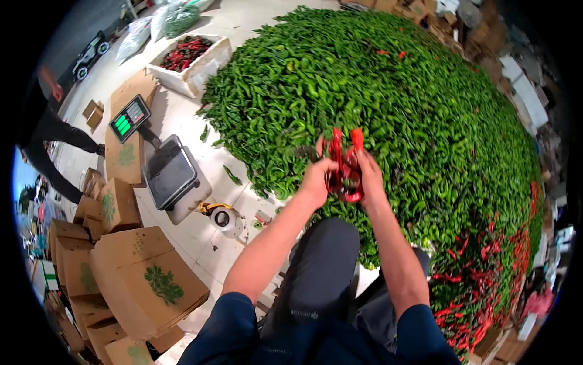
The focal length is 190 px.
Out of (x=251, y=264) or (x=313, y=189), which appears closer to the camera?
(x=251, y=264)

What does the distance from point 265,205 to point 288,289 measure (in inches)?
19.66

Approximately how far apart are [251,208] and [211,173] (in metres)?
0.284

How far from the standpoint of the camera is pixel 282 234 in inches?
14.33

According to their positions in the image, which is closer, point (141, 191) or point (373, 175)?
point (373, 175)

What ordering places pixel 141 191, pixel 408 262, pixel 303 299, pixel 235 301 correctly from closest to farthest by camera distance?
pixel 235 301 < pixel 408 262 < pixel 303 299 < pixel 141 191

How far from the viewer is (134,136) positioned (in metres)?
0.786

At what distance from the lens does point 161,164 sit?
2.586 ft

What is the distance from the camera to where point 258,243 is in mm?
345

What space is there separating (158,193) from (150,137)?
38.7 centimetres

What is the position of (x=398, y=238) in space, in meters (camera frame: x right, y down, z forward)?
(0.218, 0.117, 0.346)

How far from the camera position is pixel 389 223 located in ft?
1.197

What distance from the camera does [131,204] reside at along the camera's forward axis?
0.761 meters

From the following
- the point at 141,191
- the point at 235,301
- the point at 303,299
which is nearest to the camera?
the point at 235,301

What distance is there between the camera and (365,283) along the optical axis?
75.6 cm

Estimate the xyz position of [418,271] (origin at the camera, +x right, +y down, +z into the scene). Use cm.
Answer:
(25.6, 18.4, 29.8)

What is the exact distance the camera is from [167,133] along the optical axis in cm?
92.2

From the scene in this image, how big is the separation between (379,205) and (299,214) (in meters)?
0.181

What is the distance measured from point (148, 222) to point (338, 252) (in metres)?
1.022

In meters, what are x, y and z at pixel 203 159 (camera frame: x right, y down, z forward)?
(-0.494, -0.131, 0.897)

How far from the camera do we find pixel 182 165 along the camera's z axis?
31.09 inches

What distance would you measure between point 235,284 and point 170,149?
82.5cm
